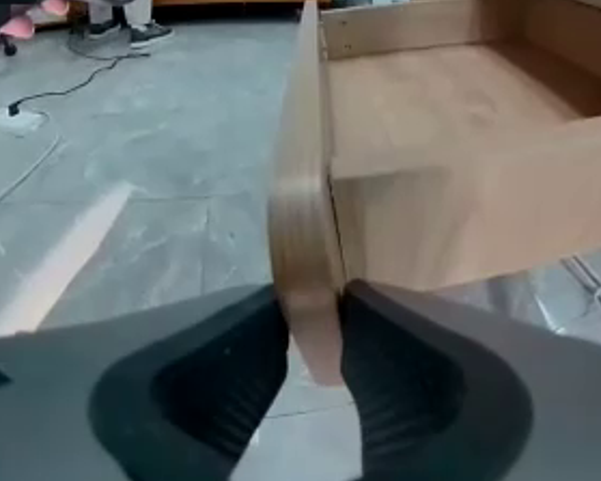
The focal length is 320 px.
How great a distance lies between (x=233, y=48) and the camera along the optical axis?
1.288m

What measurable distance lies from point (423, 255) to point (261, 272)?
1.343ft

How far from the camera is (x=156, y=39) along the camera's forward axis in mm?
1359

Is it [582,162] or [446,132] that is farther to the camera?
[446,132]

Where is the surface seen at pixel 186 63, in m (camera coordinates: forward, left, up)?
(1.133, 0.478, 0.677)

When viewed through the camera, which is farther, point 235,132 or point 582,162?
point 235,132

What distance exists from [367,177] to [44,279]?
0.595 metres

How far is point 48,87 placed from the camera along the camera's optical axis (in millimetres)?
970

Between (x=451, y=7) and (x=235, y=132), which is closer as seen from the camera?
(x=451, y=7)

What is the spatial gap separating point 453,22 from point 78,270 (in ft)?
2.169

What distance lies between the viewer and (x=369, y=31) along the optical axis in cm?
30.5

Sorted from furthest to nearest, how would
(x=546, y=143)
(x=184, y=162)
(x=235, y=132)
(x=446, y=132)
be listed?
(x=235, y=132) > (x=184, y=162) > (x=446, y=132) > (x=546, y=143)

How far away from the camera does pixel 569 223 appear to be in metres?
0.121

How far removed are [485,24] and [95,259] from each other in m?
0.677

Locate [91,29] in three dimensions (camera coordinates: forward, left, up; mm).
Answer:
(1393, 1226, 1081)

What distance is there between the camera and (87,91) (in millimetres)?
949

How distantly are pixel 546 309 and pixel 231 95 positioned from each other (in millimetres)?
963

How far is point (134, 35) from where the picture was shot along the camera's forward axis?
1.316m

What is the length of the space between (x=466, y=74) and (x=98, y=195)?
0.690 m

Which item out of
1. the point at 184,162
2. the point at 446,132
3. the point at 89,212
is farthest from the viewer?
the point at 184,162

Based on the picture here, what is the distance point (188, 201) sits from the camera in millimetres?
625

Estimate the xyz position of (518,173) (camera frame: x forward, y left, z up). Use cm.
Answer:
(10.6, -8.1, 2.0)

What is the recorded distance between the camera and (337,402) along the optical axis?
0.413m
